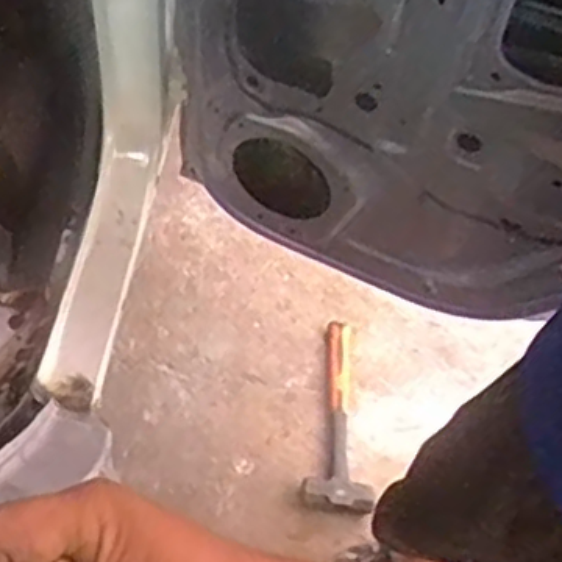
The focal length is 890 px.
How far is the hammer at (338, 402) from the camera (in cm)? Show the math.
Edges: (338, 322), (337, 510)
True size across the view ≈ 35.4 cm
Apparent size = √((338 − 337)² + (510 − 322)²) = 188 px
Distance from the camera = focal length × true size ÷ apparent size = 890 × 35.4 ÷ 188 = 167.6 cm
